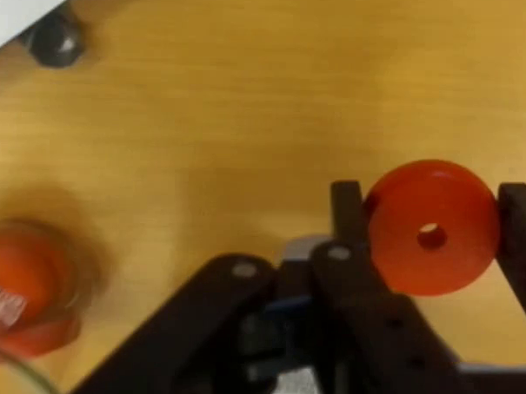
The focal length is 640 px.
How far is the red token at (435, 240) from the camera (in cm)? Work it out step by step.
Actual span ≈ 3.6 cm
Opposite edges: (427, 159), (441, 294)
Span in pixels = √((441 − 427)² + (294 − 159)²) = 136 px
Depth = focal length × actual span ÷ span in pixels = 640 × 3.6 ÷ 136 = 16.9 cm
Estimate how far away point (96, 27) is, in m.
0.205
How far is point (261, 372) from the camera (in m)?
0.118
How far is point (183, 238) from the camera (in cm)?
24.1
